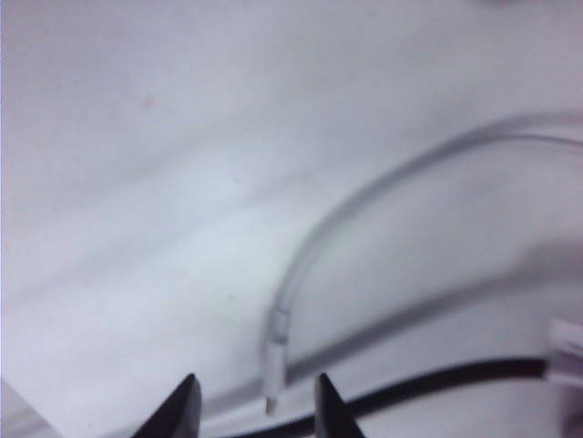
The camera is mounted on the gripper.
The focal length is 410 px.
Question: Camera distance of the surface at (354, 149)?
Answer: 0.133 m

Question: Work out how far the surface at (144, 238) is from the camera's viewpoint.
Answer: 0.131 m

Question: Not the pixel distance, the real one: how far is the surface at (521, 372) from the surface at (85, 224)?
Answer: 0.174 m

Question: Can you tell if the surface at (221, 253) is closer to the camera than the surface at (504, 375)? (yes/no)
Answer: Yes

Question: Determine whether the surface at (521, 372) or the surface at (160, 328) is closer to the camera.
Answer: The surface at (160, 328)

